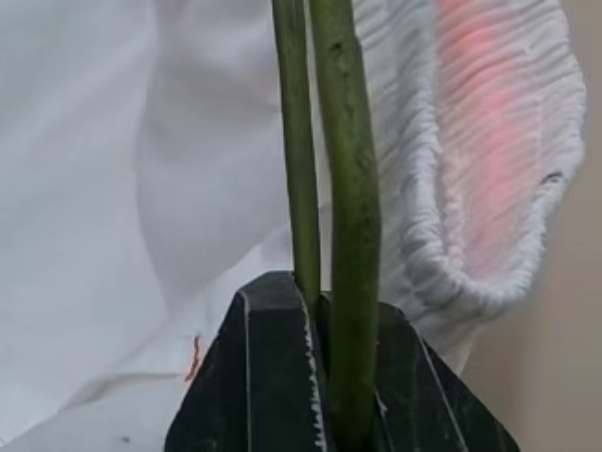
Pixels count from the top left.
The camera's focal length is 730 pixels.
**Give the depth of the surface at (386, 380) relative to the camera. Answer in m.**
0.067 metres.

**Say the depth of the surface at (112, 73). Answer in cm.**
Somewhere near 21.5 centimetres.

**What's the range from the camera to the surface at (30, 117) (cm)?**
Somewhere near 20.9 centimetres.

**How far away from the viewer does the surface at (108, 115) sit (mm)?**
209 millimetres.

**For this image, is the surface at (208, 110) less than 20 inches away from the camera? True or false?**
true

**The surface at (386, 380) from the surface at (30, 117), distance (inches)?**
I'd say 6.8 inches.

